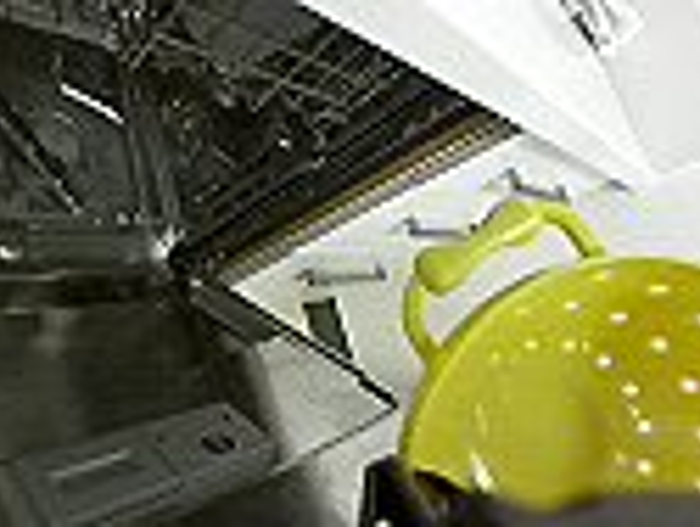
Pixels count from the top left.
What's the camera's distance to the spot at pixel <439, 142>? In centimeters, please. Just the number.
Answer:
63.1
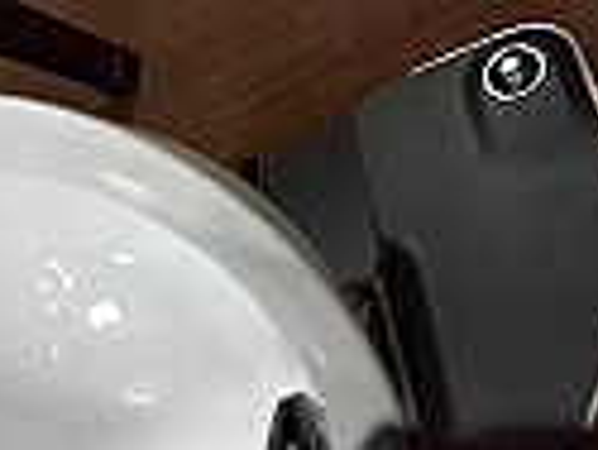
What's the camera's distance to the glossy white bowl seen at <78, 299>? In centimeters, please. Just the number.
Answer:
14.3
